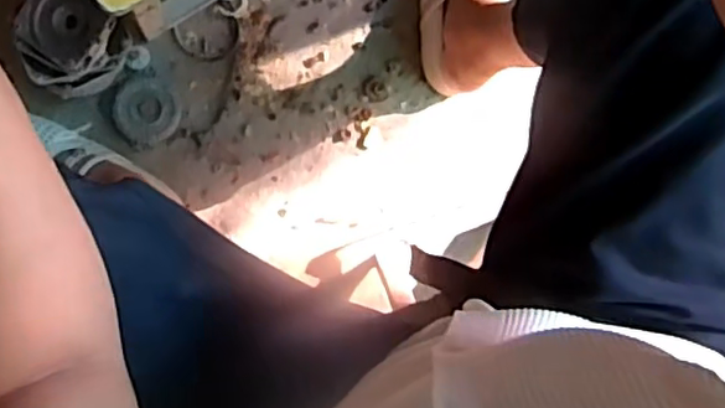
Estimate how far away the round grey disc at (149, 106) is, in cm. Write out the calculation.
Edges: (145, 72), (145, 148)
Real span ≈ 8.9 cm
Apparent span = 148 - 72 = 76 px
Focal length ≈ 760 px
Depth = focal length × real span / apparent span = 760 × 8.9 / 76 = 89.0 cm
